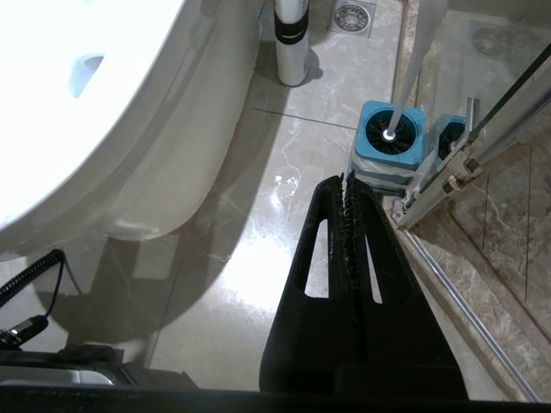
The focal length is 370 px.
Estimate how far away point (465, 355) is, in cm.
63.4
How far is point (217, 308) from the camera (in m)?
0.656
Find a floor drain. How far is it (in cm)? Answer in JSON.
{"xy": [489, 39], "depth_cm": 81.6}
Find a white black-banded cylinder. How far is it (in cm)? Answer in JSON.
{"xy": [293, 72], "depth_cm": 74.6}
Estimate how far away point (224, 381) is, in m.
0.620
